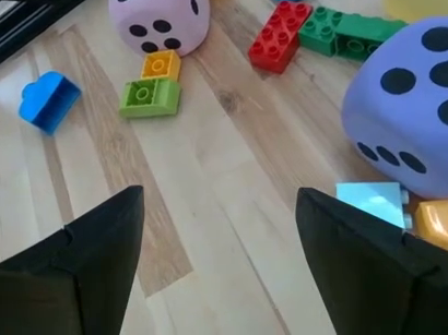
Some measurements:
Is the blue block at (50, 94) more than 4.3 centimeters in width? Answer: Yes
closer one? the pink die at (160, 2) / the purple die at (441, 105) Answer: The purple die
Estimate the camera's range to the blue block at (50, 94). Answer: Approximately 38.9 centimeters
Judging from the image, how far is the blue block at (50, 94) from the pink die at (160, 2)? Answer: Approximately 16.5 centimeters
